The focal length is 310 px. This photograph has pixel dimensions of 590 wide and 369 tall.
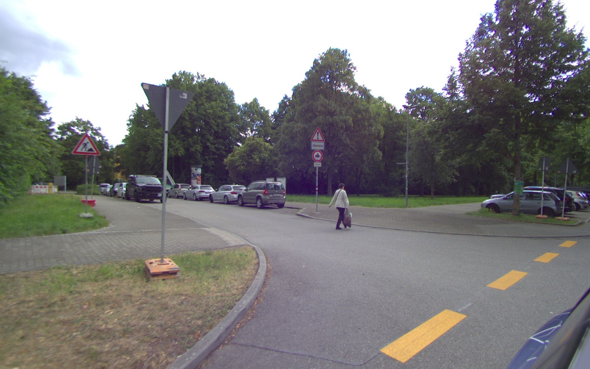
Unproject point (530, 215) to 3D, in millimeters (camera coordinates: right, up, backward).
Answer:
(11526, -1482, -15595)

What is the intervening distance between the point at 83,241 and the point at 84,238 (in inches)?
14.3

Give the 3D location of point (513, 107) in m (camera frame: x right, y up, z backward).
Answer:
(9.70, 3.27, -14.12)

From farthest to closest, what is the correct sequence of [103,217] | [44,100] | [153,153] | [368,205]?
1. [153,153]
2. [44,100]
3. [368,205]
4. [103,217]

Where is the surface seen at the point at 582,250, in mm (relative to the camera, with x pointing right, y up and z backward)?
(7192, -1595, -8024)

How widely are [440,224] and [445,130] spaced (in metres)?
6.08

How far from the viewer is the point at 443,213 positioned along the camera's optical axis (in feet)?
54.2

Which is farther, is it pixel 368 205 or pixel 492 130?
pixel 368 205

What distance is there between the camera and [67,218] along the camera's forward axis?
9262 mm

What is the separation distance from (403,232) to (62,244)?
31.2 feet

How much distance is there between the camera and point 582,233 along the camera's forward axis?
11056 mm

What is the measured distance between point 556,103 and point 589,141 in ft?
71.6

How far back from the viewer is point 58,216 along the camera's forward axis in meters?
9.75

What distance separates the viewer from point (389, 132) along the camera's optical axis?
42604 mm

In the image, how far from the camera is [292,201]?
2374cm

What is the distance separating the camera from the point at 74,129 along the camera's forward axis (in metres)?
47.1

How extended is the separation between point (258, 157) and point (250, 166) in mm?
1369

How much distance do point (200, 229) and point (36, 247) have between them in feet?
13.7

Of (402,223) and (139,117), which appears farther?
(139,117)

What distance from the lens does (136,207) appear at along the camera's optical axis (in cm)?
1626

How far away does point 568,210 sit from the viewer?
61.0 ft

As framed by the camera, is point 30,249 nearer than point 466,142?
Yes

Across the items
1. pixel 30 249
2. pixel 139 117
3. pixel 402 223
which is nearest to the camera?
pixel 30 249
